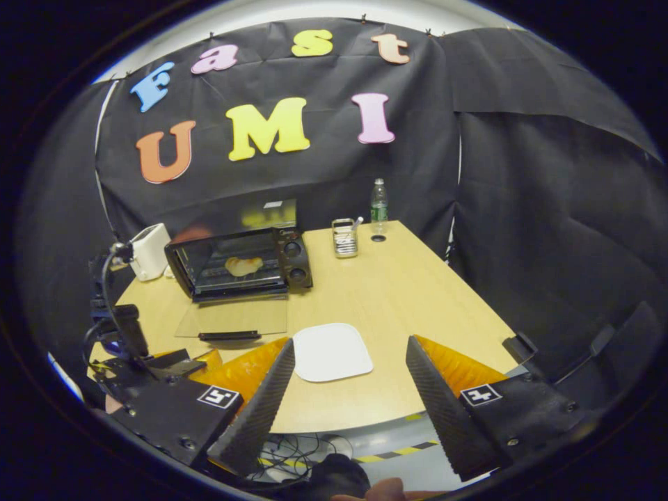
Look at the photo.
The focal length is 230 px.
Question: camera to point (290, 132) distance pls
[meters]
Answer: 0.843 m, roughly.

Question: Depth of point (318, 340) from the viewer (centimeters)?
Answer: About 40.5 cm.

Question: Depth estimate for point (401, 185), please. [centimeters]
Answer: That's 100.4 cm.

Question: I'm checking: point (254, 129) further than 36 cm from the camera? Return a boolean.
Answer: True

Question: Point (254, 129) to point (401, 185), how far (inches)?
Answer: My estimate is 29.2 in.

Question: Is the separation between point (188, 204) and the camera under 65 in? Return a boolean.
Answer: True

